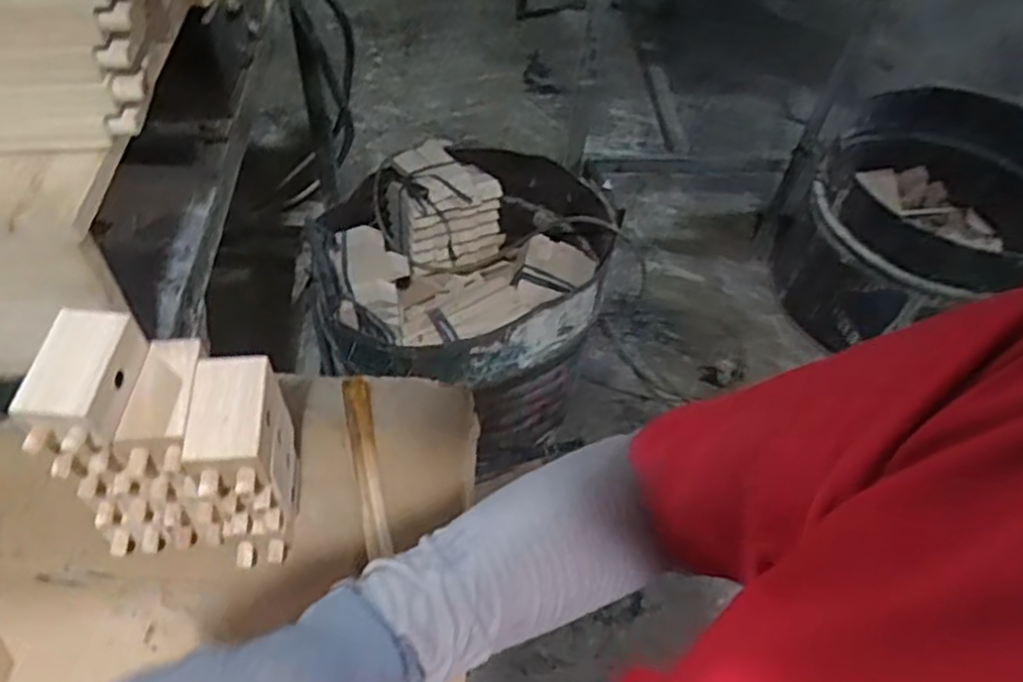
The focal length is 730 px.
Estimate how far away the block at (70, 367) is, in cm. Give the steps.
Edges: (110, 312), (59, 432)
Actual size ≈ 8.6 cm
Apparent size = √((110 − 59)² + (432 − 312)²) = 130 px
Distance from the camera = focal length × actual size / apparent size = 730 × 8.6 / 130 = 48.3 cm
